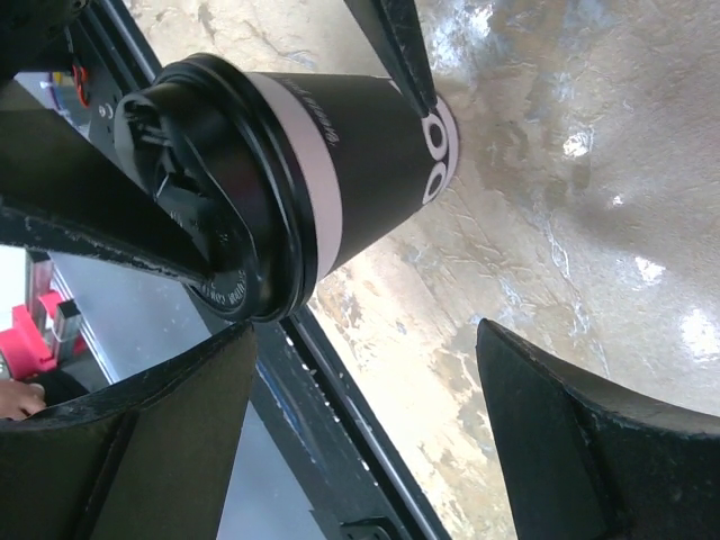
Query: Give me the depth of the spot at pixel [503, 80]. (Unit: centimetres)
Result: 18.3 centimetres
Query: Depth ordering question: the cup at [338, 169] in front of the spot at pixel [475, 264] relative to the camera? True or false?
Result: true
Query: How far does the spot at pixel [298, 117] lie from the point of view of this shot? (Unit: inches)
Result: 5.0 inches
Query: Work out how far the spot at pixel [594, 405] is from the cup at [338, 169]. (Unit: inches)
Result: 3.7 inches
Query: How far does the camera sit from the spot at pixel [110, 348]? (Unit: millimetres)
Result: 681 millimetres
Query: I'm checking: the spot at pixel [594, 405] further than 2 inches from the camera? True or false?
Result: true
